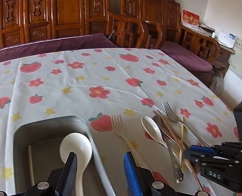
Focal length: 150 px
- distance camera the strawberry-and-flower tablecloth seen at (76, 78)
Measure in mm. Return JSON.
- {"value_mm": 442}
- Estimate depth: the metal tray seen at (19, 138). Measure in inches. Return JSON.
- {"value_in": 7.9}
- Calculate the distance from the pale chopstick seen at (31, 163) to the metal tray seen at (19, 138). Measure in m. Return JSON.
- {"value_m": 0.048}
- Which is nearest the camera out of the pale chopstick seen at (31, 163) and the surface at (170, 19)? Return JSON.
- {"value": "pale chopstick seen at (31, 163)"}
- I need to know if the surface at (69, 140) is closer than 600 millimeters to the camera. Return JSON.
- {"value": true}
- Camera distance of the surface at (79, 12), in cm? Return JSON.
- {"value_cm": 108.5}
